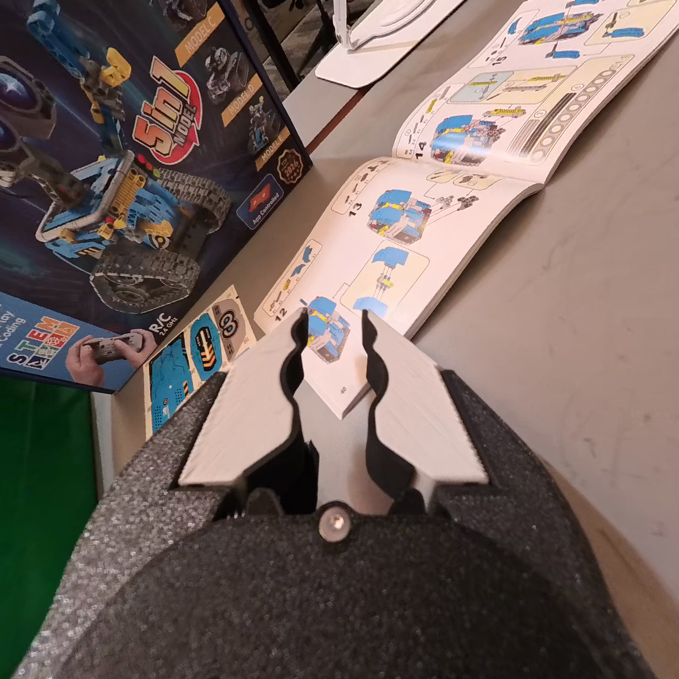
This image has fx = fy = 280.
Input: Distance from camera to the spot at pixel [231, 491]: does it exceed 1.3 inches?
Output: yes
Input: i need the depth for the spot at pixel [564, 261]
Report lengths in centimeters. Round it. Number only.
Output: 15
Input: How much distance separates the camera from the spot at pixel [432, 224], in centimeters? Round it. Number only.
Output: 17
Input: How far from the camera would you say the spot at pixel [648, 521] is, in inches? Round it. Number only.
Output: 4
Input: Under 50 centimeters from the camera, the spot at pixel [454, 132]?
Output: yes
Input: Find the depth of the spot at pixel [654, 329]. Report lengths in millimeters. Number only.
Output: 119
